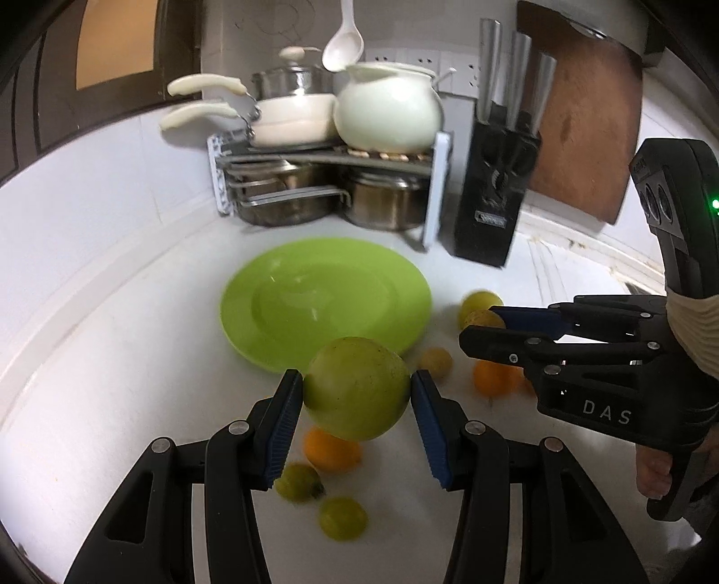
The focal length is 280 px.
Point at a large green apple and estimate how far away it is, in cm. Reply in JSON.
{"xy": [355, 382], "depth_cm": 10.4}
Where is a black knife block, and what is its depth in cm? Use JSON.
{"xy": [503, 157], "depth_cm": 26.2}
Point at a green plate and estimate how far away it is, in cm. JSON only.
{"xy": [305, 294], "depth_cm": 30.2}
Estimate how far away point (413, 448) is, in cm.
17.9
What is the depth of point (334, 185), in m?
0.421
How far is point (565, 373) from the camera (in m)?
0.078
